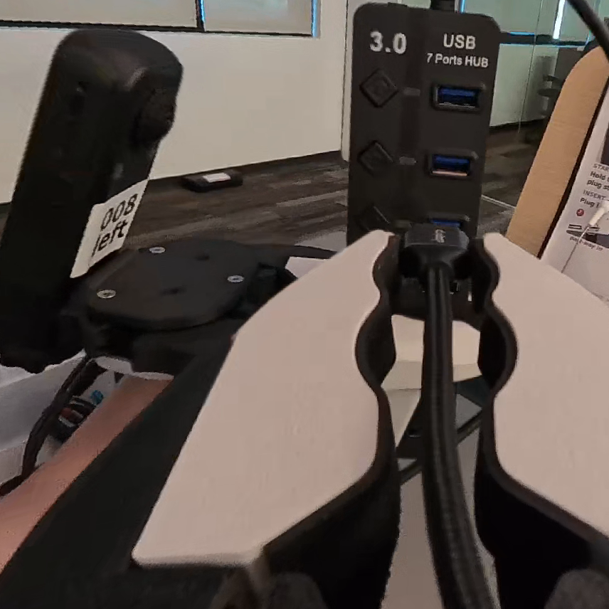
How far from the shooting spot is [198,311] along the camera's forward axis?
208 mm

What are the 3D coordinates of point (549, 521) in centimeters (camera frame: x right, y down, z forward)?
(2.9, 2.5, 6.3)

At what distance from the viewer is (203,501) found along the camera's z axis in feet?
0.248

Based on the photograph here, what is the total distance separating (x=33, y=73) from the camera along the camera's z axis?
8.716 ft

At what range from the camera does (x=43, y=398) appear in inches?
20.82

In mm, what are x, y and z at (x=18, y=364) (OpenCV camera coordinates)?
(-101, 21, 248)

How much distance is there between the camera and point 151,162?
0.229 m

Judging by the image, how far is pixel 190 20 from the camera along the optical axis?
2977 mm

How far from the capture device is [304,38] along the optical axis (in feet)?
10.849

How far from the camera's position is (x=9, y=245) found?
0.709 feet

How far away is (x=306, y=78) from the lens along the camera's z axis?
3.436 meters

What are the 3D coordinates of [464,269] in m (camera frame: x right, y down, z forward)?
(0.038, -0.008, 0.130)
